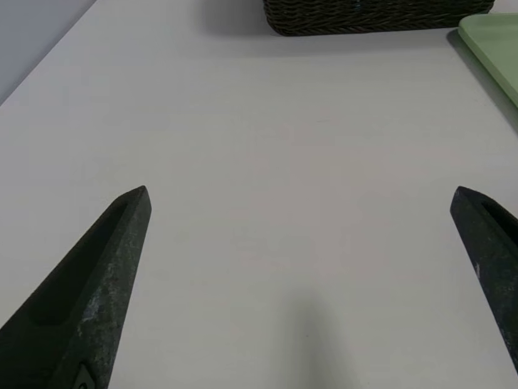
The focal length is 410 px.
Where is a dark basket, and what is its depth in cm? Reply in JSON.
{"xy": [307, 9], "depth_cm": 40.9}
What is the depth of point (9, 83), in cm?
36.2
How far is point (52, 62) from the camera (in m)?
0.40
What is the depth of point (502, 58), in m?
0.37
